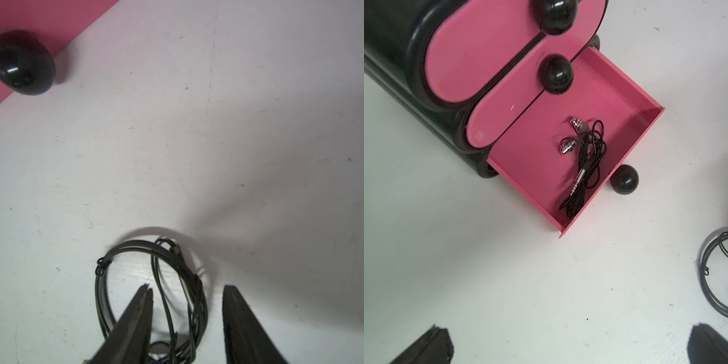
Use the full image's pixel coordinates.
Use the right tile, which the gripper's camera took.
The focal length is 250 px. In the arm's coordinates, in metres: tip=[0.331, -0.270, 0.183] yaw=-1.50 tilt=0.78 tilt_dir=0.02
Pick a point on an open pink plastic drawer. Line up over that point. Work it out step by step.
Open pink plastic drawer: at (535, 159)
Where the gripper would land: (563, 301)
Error right in the picture ≈ -0.034 m
Error up in the picture ≈ 0.142 m
Picture right, in the arm's axes = (cos(yaw), sin(yaw)) = (cos(-1.50), sin(-1.50)) = (0.071, -0.997)
Picture up, in the arm's axes = (-sin(yaw), cos(yaw)) = (0.997, 0.071)
Move = error right × picture right + error up × picture up = -0.034 × (0.071, -0.997) + 0.142 × (0.997, 0.071) = (0.139, 0.044) m
Target = tip + move = (0.331, -0.270) + (0.139, 0.044) = (0.470, -0.226) m
Distance to move = √(0.139² + 0.044²) = 0.146 m
Lined up before moving (within 0.02 m)? 0.146 ≥ 0.02, so no
